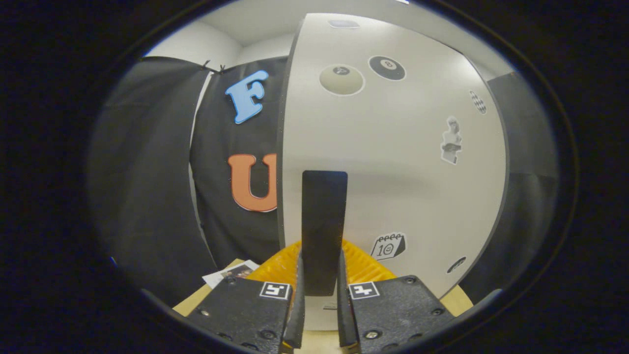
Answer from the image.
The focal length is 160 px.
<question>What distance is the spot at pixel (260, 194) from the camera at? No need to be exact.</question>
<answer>702 millimetres</answer>
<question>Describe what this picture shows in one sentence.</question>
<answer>A gripper holds a dark rectangular object upright in front of a pale panel with grey and black pictures on it, with dark curtains and large colored letters behind.</answer>
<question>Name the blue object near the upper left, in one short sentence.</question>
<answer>It is a large letter F.</answer>
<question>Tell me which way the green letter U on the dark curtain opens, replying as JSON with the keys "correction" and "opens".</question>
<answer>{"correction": "the letter U is orange, not green", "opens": "upward"}</answer>
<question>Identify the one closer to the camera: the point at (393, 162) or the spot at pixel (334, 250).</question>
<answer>The spot at pixel (334, 250)</answer>
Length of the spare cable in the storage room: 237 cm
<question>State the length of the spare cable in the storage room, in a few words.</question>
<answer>237 cm</answer>
